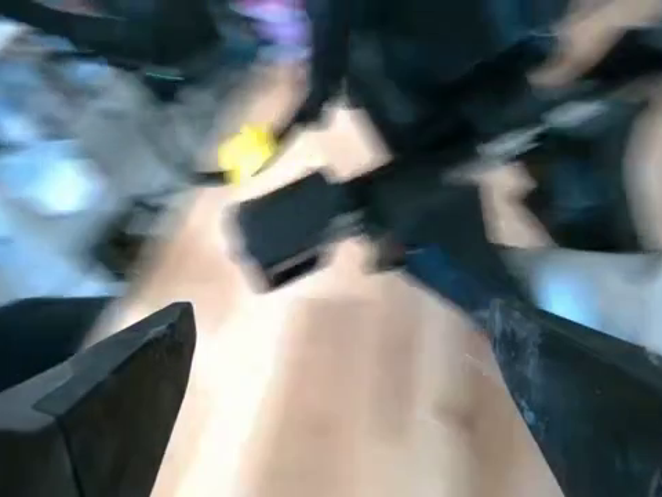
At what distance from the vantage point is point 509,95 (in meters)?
0.157

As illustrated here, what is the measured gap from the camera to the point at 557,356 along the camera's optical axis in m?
0.086

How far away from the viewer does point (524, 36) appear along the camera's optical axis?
12.5 cm

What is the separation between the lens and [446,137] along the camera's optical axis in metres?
0.168

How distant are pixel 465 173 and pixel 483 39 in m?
0.048

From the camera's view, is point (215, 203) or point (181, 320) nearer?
point (181, 320)

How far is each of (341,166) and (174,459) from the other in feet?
0.865

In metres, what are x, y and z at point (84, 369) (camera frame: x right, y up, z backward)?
(-0.040, -0.020, -0.070)

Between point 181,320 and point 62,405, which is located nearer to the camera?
point 62,405

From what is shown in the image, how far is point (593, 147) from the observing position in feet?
0.550

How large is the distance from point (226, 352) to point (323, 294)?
0.256 ft

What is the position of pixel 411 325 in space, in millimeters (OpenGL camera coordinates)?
(44, -42, -248)

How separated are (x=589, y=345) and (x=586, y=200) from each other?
0.117 meters

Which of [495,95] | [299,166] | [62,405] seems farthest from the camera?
[299,166]

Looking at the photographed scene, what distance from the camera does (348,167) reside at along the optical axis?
393mm

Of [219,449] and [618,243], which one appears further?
[219,449]

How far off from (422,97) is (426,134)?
1.4cm

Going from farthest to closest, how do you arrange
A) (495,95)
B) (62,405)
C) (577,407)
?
1. (495,95)
2. (577,407)
3. (62,405)

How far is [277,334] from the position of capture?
0.948 ft

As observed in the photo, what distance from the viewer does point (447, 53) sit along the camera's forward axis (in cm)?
14.4

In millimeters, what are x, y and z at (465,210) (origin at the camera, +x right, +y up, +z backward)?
(47, 13, -160)

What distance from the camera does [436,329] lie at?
0.239 meters

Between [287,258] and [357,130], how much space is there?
303 mm
